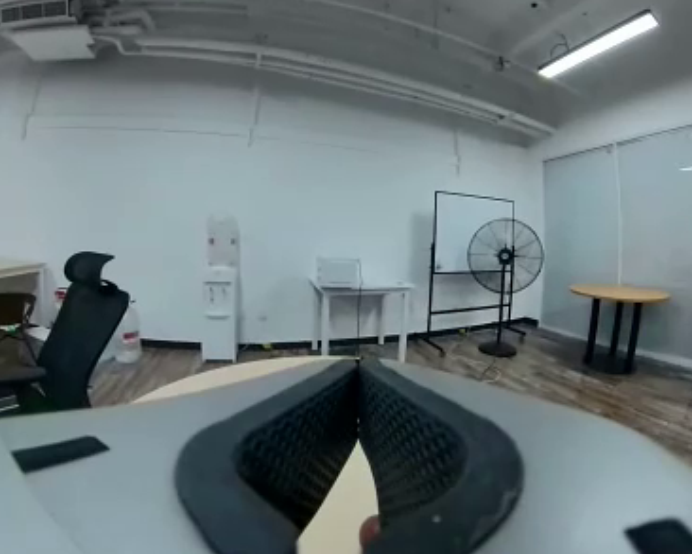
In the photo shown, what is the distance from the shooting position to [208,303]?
2377mm

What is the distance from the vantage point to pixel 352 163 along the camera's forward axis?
2763 millimetres

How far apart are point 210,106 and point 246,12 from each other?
958 mm

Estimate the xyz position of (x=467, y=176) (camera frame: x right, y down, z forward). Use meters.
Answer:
(1.497, -1.190, 3.158)

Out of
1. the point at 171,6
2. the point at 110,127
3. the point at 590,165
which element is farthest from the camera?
the point at 590,165

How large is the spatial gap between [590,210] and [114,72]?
17.856 feet

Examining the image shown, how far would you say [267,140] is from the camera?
8.210 ft

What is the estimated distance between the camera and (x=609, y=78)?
199.8 cm

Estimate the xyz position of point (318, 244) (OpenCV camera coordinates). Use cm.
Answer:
(-27.0, -30.8, 278.6)

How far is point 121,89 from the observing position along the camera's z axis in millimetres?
2031

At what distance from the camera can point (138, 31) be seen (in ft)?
5.140

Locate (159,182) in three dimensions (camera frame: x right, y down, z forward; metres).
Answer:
(-1.734, -0.803, 2.298)

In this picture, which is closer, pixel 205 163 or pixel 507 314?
pixel 205 163

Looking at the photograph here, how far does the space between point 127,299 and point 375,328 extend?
237.3 centimetres

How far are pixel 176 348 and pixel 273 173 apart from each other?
191.4cm

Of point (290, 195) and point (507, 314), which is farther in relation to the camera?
point (507, 314)

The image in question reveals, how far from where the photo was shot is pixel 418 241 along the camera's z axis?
10.117 feet

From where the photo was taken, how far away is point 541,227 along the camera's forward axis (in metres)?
3.363

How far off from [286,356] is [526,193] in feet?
11.999

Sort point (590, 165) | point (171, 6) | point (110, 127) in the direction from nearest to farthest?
1. point (171, 6)
2. point (110, 127)
3. point (590, 165)

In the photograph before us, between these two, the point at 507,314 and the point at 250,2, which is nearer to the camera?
the point at 250,2

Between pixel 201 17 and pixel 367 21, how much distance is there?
1.684 meters

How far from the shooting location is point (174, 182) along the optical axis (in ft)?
7.665
